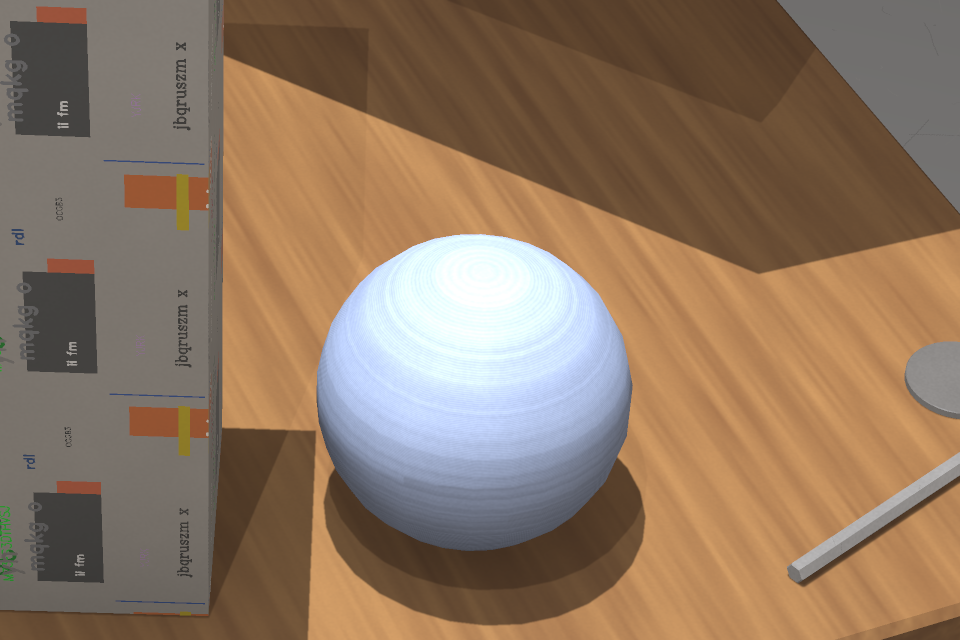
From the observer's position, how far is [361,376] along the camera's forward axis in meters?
0.648

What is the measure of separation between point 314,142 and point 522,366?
0.541 feet

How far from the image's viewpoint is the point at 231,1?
0.832 m

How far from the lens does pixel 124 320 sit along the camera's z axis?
610mm

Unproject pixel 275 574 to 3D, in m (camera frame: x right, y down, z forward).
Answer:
(-0.043, 0.054, 0.675)

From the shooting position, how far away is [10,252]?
599mm

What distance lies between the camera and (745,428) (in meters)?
0.718

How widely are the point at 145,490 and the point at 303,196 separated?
0.491ft

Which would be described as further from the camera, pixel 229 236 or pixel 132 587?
pixel 229 236

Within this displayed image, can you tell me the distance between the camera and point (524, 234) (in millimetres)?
766

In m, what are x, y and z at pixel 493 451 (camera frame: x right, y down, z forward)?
(0.003, 0.026, 0.641)

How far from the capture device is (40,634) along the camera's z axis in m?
0.658

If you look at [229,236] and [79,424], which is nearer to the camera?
[79,424]

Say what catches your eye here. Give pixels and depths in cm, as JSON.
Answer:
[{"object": "ball", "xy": [474, 392], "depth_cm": 63.9}]

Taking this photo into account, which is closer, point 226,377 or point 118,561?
point 118,561

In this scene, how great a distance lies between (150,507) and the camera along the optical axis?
0.643 metres

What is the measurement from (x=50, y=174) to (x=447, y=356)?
0.097 meters

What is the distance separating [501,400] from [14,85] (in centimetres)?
12.5
